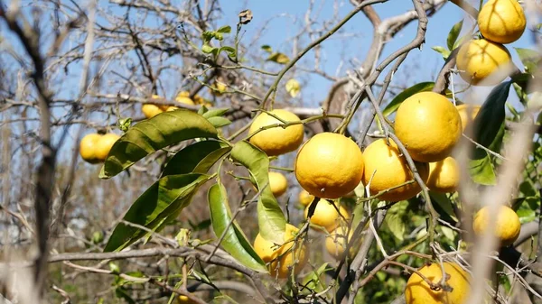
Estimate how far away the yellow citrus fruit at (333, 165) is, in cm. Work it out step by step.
Opposite edges: (294, 165), (363, 165)
Real size ≈ 8.2 cm
Apparent size = 363 - 294 = 69 px
Focal length ≈ 580 px
Distance from the camera = focal length × real size / apparent size = 580 × 8.2 / 69 = 68.9 cm
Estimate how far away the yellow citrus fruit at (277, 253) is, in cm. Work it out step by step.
Opposite edges: (286, 223), (302, 269)
Real size ≈ 7.5 cm
Apparent size = √((302 - 286)² + (269 - 223)²) = 49 px
Distance from the camera = focal length × real size / apparent size = 580 × 7.5 / 49 = 88.8 cm
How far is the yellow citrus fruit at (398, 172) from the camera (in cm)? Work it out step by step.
Opposite edges: (363, 171), (428, 170)
Real size ≈ 7.8 cm
Apparent size = √((428 - 363)² + (171 - 170)²) = 65 px
Distance from the camera = focal length × real size / apparent size = 580 × 7.8 / 65 = 69.6 cm
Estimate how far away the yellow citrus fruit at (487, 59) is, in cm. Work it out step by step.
Opposite edges: (462, 78), (505, 46)
Real size ≈ 8.0 cm
Apparent size = √((505 - 462)² + (78 - 46)²) = 54 px
Distance from the camera = focal length × real size / apparent size = 580 × 8.0 / 54 = 85.9 cm
